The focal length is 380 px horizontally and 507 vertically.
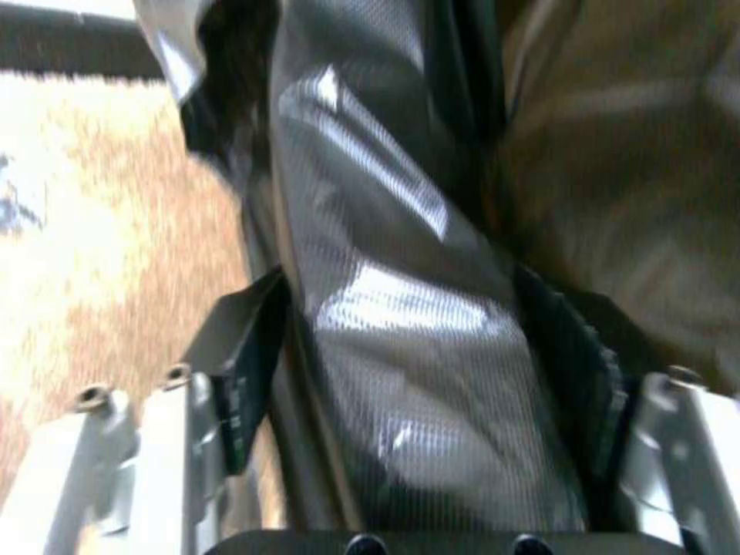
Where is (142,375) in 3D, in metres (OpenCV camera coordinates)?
(-0.174, 0.055, 0.286)

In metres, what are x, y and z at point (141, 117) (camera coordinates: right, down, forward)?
(-0.203, -0.107, 0.331)

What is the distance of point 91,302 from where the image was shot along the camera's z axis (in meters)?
0.288

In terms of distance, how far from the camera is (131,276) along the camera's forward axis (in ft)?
0.988

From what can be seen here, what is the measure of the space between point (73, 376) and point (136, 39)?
0.719 ft

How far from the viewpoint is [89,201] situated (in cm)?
30.2

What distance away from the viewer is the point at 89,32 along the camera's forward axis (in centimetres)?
30.6

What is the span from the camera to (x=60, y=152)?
302 millimetres

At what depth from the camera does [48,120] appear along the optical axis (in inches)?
11.92

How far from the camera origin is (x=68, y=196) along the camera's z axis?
298mm

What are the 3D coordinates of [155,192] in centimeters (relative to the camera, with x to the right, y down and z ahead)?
(-18.5, -5.6, 32.3)

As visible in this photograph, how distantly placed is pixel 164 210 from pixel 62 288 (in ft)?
0.277

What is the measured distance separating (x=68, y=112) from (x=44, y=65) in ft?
0.108

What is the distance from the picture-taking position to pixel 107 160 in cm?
31.3

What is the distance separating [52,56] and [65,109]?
32mm

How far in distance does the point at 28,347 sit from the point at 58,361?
0.021 m

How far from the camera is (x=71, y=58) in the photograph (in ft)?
1.019

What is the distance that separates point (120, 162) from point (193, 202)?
0.201 ft
